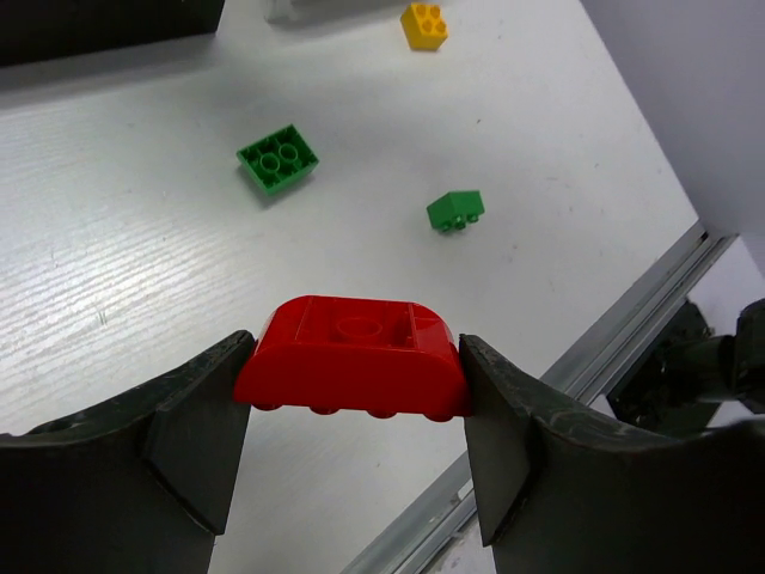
### What's the z-distance of the small green brick at pixel column 277, row 160 from the camera, in mm? Roughly is fine. Number only.
308

### What does the red lego measure lengthwise, in mm? Roughly is fine. Number only.
52

### In this picture, how far from the camera is the red lego, in mm? Roughly is fine. Number only.
114

